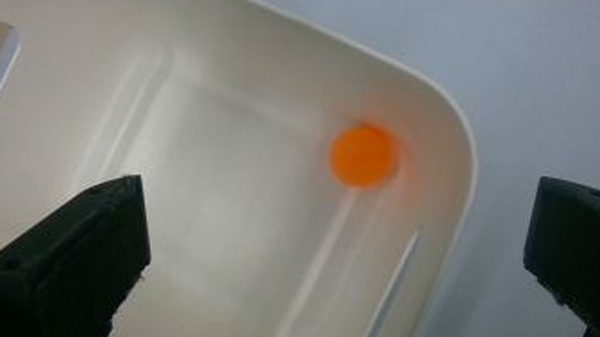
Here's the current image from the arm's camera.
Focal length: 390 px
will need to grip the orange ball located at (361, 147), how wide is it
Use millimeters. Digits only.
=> 44
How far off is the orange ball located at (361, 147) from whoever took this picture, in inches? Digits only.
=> 10.9
